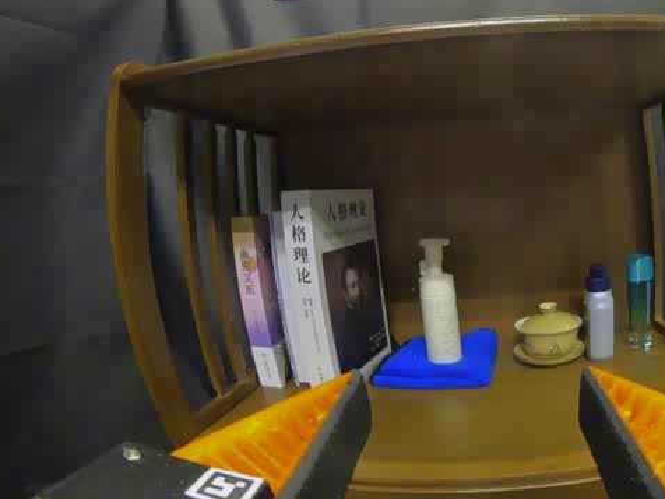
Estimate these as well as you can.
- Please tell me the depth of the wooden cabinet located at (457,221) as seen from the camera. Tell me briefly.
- Roughly 606 millimetres.
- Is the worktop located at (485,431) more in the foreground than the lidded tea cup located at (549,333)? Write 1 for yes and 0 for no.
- 1
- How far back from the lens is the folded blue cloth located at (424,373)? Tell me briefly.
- Close to 502 millimetres.
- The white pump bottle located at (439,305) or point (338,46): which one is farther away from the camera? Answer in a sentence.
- It's the white pump bottle located at (439,305).
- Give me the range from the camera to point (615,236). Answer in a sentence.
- I'd say 545 millimetres.
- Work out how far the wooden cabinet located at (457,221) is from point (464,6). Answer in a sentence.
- I'd say 975 millimetres.
